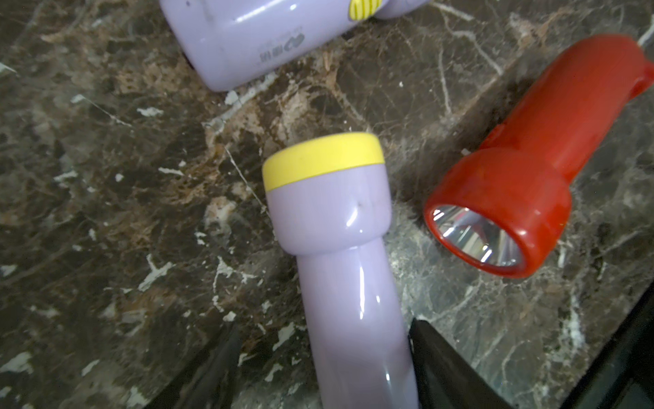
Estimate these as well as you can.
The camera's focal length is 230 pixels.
Is the robot's tool lined up with the red flashlight at (498, 205), allowing 0.04 meters of error? Yes or no?
No
What advance is still needed to bring the fingertips level with the red flashlight at (498, 205)? In m, please.
0.009 meters
